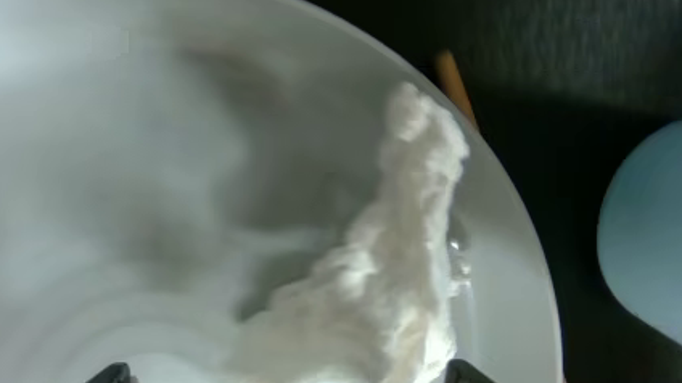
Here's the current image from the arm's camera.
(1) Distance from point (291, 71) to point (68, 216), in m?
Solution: My estimate is 0.062 meters.
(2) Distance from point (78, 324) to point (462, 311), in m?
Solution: My estimate is 0.097 meters.
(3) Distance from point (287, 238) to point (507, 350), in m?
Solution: My estimate is 0.068 meters.
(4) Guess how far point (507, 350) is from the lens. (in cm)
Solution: About 14.5 centimeters.
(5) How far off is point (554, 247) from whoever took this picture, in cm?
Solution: The depth is 15.1 centimeters.
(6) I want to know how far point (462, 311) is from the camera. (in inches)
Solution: It's roughly 5.6 inches from the lens.
